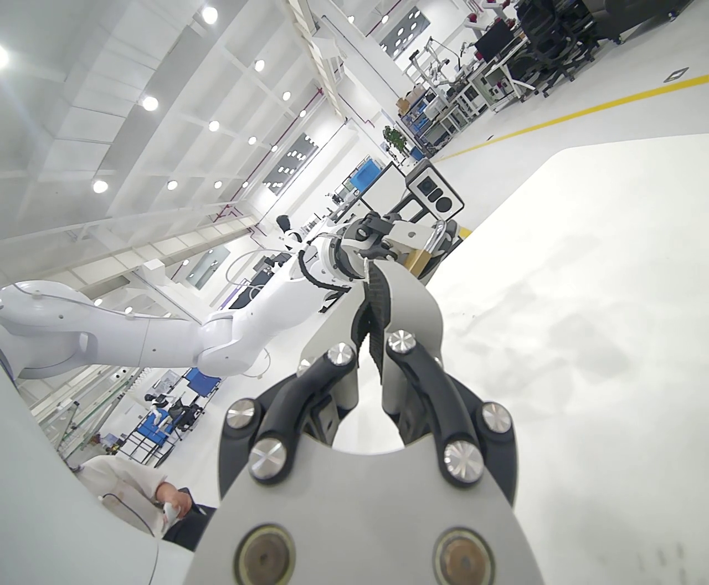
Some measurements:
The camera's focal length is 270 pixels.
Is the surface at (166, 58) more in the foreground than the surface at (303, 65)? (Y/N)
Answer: Y
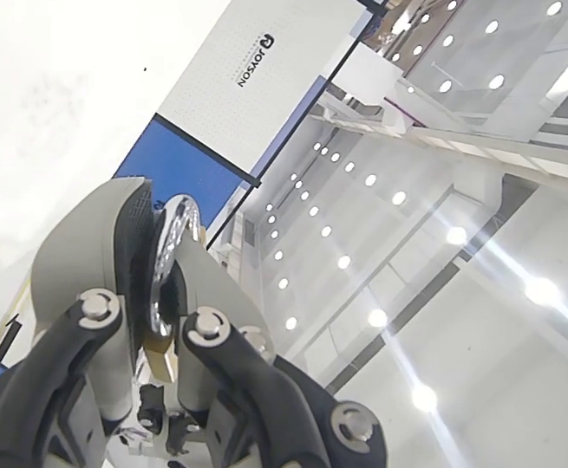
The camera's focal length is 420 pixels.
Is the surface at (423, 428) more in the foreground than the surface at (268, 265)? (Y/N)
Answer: Y
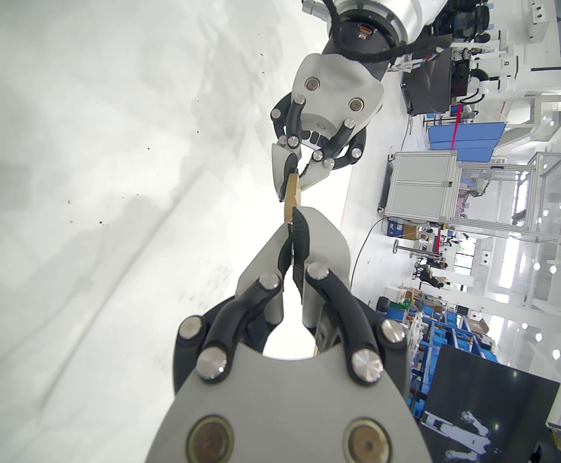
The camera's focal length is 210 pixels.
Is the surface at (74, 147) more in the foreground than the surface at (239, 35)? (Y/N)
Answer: Y
